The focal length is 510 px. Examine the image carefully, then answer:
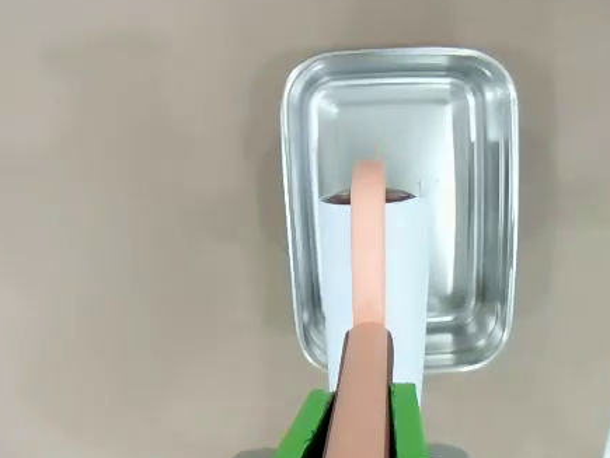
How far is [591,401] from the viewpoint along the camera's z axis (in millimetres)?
341

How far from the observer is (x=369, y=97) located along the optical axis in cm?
31.0

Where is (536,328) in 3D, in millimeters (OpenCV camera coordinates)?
(165, 69, 333)

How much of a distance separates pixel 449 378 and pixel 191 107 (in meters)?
0.261

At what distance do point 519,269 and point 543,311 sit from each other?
38 millimetres

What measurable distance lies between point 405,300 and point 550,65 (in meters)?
0.208

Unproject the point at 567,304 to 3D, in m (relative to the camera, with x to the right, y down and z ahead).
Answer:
(0.187, 0.052, 0.328)

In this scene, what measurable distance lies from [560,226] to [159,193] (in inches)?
10.78

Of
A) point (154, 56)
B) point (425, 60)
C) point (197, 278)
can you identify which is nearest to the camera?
point (425, 60)

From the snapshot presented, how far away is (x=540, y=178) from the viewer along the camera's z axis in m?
0.313

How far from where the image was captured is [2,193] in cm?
34.6

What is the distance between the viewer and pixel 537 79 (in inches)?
11.83

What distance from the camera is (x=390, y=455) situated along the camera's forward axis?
12.0cm

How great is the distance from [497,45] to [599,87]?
7.8 centimetres

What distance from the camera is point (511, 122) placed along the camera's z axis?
0.255 metres

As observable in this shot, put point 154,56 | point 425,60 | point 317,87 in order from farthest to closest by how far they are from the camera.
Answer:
point 154,56, point 317,87, point 425,60

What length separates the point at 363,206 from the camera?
17.5 centimetres

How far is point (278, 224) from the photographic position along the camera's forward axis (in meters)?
0.334

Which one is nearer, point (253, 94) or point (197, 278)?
point (253, 94)

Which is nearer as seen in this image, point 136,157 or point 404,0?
point 404,0

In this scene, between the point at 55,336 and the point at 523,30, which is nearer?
the point at 523,30

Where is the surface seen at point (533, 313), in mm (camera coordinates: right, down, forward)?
(161, 58, 331)

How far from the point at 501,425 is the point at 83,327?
1.085ft
